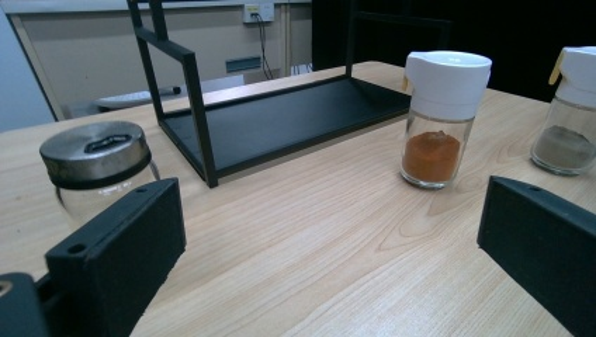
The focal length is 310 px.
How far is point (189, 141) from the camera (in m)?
0.416
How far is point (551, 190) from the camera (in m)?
0.337
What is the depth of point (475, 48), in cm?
99.0
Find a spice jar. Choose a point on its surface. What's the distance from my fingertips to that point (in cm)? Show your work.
Where the fingertips would meet: at (324, 189), depth ~ 11.4 cm
Spice jar: at (447, 75), depth ~ 26.2 cm
Forward = object depth - fingertip depth = 26.2 - 11.4 = 14.8 cm
Right of the fingertips ~ 11.9 cm
Down from the fingertips ~ -8.8 cm
Distance = sqrt(forward**2 + right**2 + down**2) = sqrt(14.8**2 + 11.9**2 + (-8.8)**2) = 20.9 cm
